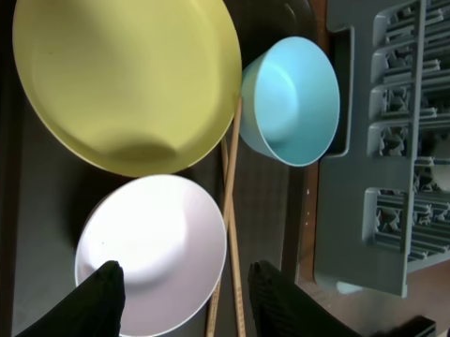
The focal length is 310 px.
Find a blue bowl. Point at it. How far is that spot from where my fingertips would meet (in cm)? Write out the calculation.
Where the fingertips would meet: pixel (181, 276), depth ~ 9.5 cm
Blue bowl: pixel (291, 94), depth ~ 33.3 cm
Ahead = object depth - fingertip depth = 33.3 - 9.5 = 23.8 cm
Right of the fingertips ~ 11.8 cm
Down from the fingertips ~ -11.6 cm
Total distance = sqrt(ahead**2 + right**2 + down**2) = sqrt(23.8**2 + 11.8**2 + (-11.6)**2) = 29.0 cm
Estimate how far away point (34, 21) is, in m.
0.204
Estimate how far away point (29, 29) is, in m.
0.203
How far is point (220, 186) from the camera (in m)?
0.301
